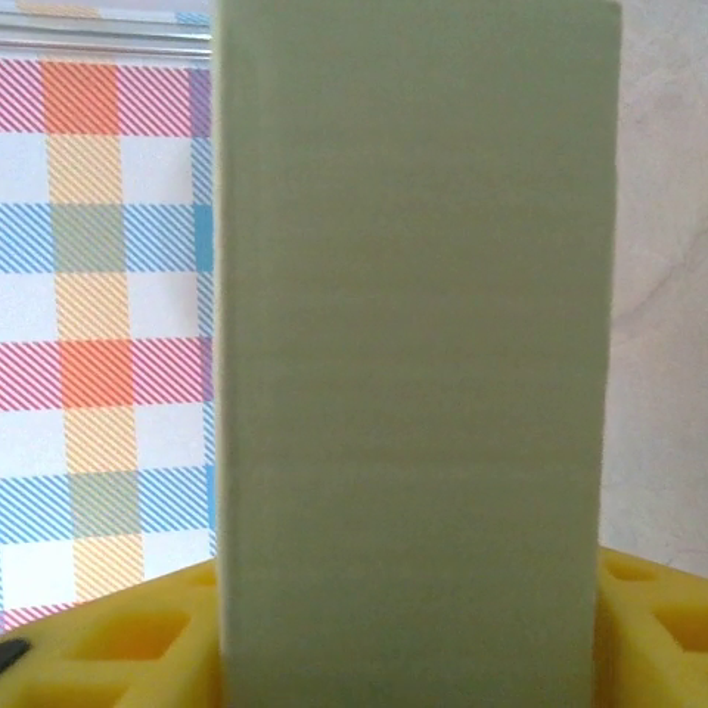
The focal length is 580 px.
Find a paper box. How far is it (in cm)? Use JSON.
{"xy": [413, 354], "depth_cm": 6.3}
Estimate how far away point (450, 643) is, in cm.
6.6
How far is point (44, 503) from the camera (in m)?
0.71
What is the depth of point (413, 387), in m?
0.06
